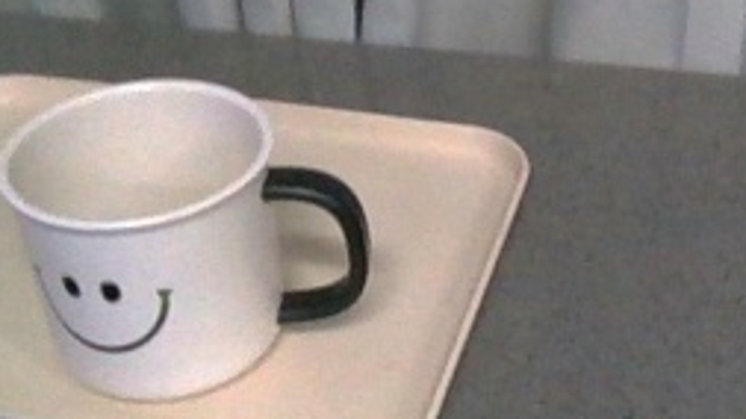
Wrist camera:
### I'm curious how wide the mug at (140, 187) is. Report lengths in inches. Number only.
4

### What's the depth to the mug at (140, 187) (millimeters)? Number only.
469

